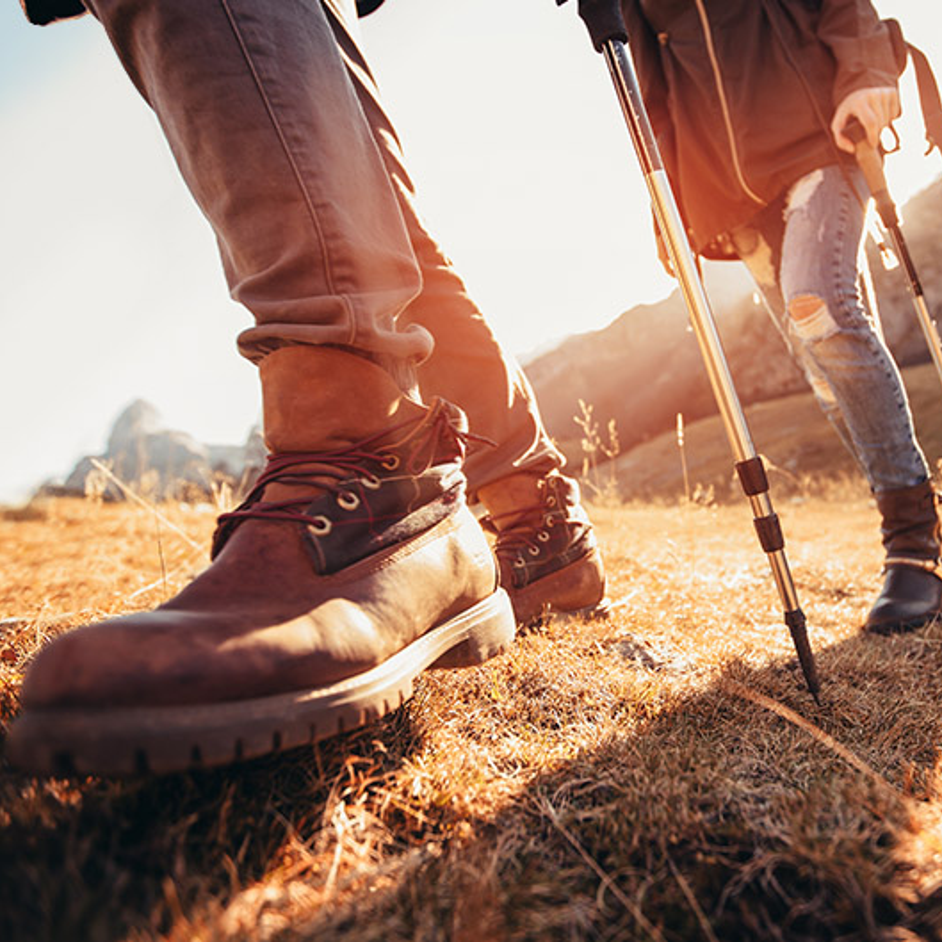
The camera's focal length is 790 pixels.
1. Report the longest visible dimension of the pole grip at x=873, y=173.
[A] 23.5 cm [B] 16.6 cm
B
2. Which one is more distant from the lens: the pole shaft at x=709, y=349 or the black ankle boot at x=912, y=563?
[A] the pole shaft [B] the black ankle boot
B
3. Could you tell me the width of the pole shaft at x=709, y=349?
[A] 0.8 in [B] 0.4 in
A
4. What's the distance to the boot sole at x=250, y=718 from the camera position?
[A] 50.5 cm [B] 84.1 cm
A
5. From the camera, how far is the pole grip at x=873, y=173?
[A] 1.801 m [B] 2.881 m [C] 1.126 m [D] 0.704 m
C
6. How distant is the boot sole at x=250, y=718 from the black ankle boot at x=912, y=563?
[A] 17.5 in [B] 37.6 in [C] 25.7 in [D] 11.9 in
B
